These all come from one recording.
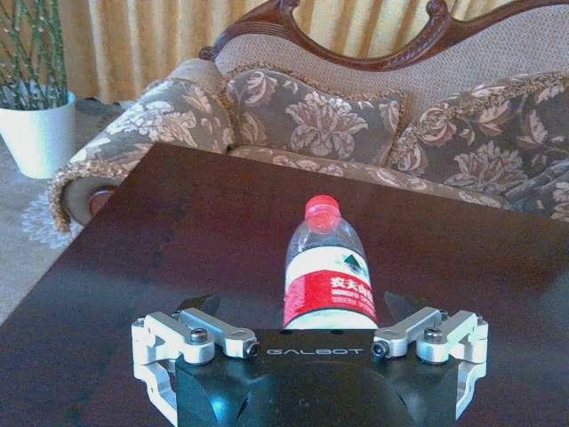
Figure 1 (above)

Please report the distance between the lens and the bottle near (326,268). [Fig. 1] 0.24 metres.
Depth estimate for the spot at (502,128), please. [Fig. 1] 1.28 metres.
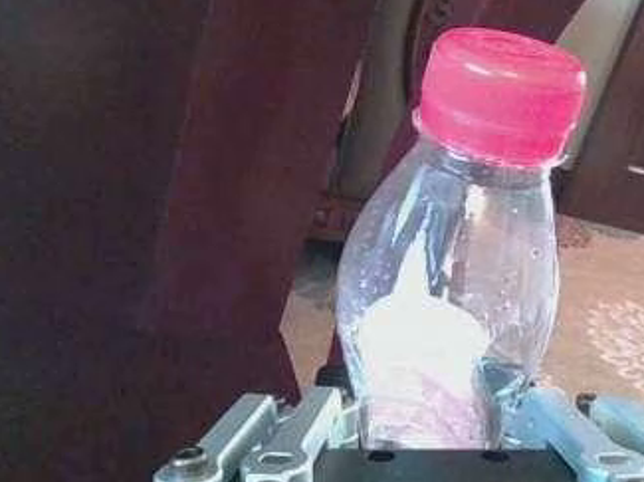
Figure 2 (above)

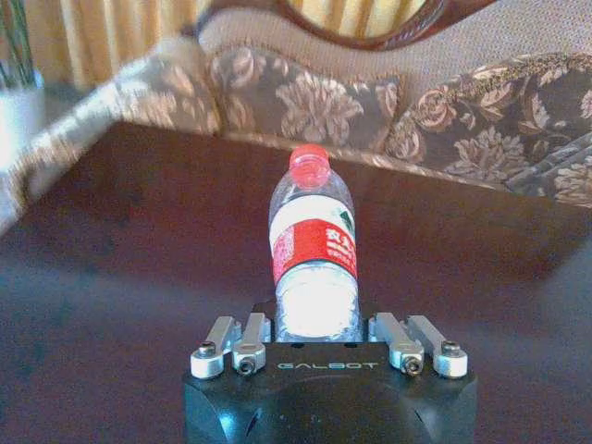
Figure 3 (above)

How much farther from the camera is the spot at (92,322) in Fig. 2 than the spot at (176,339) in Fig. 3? 0.71 metres.
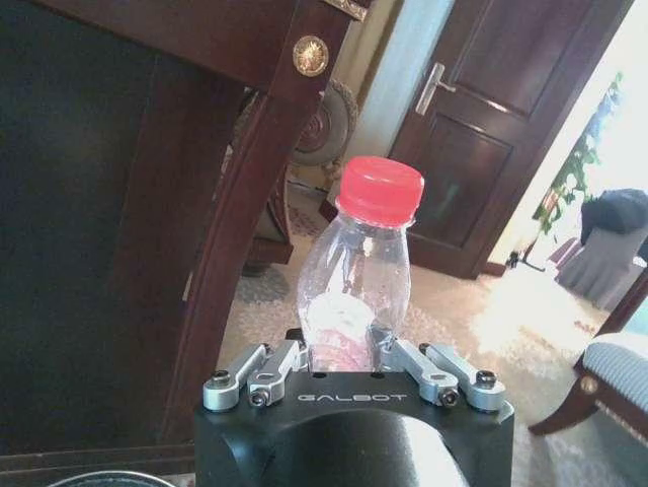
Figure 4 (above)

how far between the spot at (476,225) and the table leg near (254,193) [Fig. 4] 1.99 metres.
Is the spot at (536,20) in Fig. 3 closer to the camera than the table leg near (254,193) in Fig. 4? No.
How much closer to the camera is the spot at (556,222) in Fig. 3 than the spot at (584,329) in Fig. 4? 2.04 metres.
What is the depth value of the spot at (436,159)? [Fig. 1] 1.33 metres.
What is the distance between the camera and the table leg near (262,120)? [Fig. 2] 0.87 metres.
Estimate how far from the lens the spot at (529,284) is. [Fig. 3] 0.33 metres.
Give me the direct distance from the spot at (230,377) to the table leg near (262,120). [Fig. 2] 0.32 metres.
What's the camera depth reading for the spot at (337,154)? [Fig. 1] 1.36 metres.
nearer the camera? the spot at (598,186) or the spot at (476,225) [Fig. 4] The spot at (476,225).
